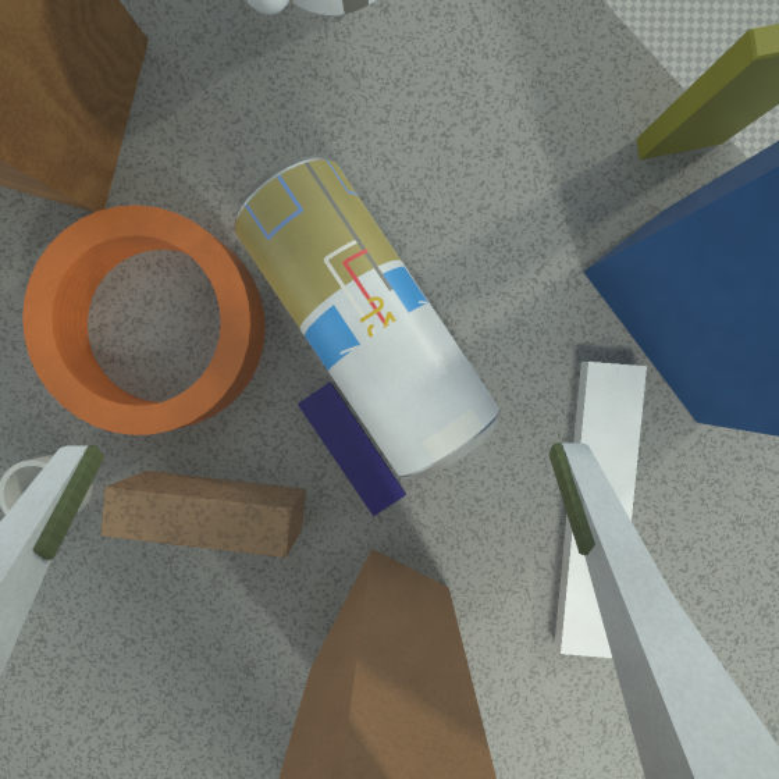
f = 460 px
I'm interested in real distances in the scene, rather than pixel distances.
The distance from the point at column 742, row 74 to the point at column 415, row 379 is 15 cm.
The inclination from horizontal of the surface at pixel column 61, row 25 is 90 deg.
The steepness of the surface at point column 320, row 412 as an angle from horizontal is 0 deg.
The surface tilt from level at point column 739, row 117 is 90 deg.
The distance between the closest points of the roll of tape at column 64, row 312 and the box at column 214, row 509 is 2 cm.
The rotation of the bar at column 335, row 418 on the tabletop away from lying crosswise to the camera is 56 deg.
